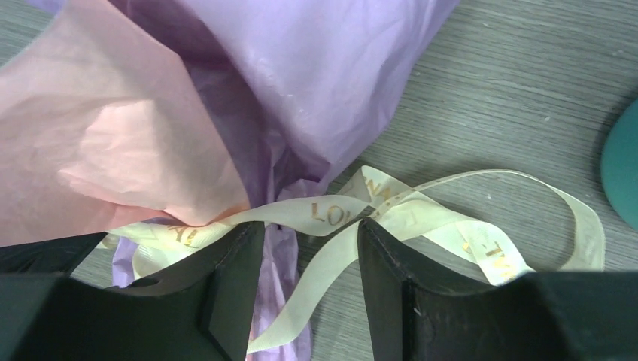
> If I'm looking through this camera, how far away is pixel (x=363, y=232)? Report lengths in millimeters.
132 mm.
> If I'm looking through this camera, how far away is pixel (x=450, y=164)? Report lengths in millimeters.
202 mm.
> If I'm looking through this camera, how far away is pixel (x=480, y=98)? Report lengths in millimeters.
193 mm.
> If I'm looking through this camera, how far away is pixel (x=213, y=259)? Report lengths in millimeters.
93 mm.
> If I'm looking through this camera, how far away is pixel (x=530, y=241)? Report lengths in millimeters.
203 mm.
